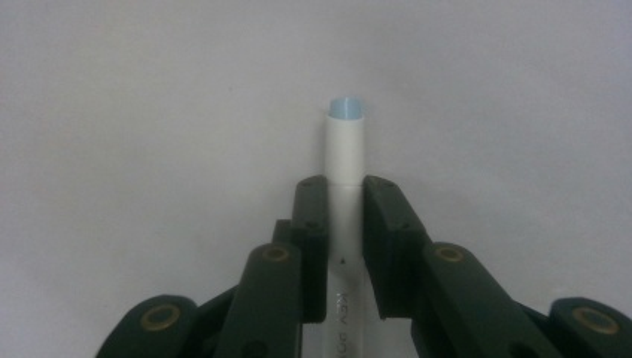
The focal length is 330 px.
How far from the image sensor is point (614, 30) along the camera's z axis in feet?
0.38

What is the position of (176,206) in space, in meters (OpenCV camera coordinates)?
(-0.049, 0.010, 0.114)

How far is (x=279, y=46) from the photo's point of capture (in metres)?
0.12

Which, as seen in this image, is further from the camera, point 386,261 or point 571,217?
point 571,217

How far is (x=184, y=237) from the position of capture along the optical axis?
0.11 m

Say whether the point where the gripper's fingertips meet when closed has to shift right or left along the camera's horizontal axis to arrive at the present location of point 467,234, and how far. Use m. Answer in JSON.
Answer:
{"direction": "right", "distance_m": 0.044}

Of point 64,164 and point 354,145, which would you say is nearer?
point 354,145

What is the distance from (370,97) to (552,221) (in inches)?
3.01

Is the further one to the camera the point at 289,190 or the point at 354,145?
the point at 289,190

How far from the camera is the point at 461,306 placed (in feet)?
0.17

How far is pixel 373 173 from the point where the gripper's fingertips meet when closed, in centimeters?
1.4

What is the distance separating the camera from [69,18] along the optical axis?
0.395 feet

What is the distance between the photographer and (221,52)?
11.8cm

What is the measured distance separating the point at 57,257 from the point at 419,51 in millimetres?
149

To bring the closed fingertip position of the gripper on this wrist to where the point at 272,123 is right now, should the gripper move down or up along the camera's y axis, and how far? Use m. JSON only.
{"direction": "up", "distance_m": 0.027}

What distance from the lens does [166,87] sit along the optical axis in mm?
118

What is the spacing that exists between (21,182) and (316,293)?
0.12 m

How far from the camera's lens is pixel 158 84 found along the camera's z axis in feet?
0.39

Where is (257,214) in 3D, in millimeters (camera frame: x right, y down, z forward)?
(-20, 12, 114)

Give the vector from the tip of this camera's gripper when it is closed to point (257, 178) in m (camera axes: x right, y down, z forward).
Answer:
(-0.029, -0.007, 0.002)

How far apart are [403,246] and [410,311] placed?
16 mm

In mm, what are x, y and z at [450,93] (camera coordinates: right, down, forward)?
(49, -31, 116)

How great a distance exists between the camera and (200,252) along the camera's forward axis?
113 millimetres

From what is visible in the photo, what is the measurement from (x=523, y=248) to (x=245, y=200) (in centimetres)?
9.8

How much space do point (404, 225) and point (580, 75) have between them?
0.10 m
